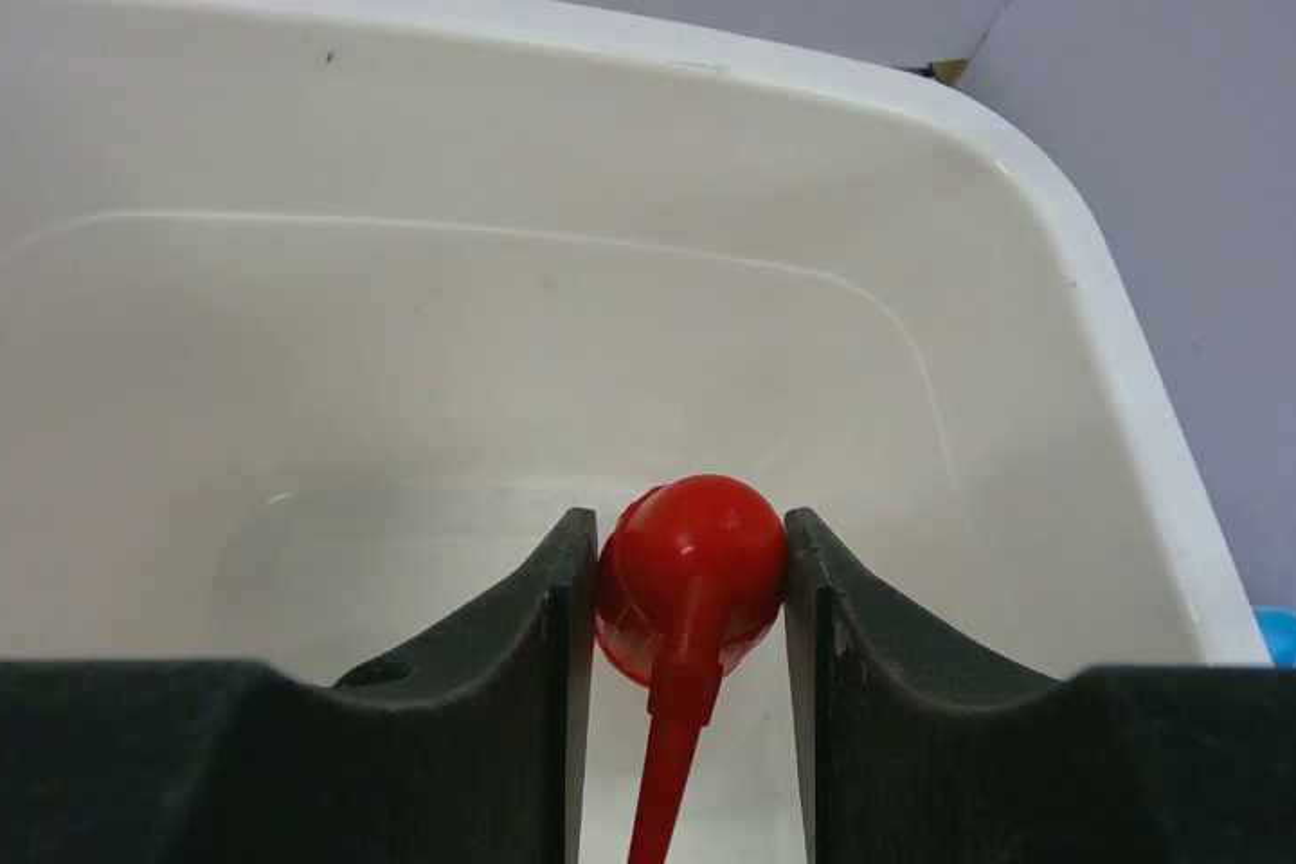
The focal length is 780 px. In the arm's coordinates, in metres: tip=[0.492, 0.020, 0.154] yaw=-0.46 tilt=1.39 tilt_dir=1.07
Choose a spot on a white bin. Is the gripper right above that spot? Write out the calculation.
White bin: at (404, 270)
Going straight down, the gripper lands at: (694, 525)
Gap right in the image ~ -0.066 m
Gap up in the image ~ 0.066 m
Image right, in the arm's axes = (cos(yaw), sin(yaw)) = (cos(-0.46), sin(-0.46)) = (0.896, -0.444)
Image up, in the arm's axes = (-sin(yaw), cos(yaw)) = (0.444, 0.896)
Move = gap right * image right + gap up * image up = -0.066 * (0.896, -0.444) + 0.066 * (0.444, 0.896) = (-0.030, 0.088) m
New position = tip + move = (0.492, 0.020) + (-0.030, 0.088) = (0.462, 0.108) m
Distance to move = sqrt((-0.030)**2 + 0.088**2) = 0.093 m
Lined up (within 0.02 m)? 0.093 >= 0.02, so no
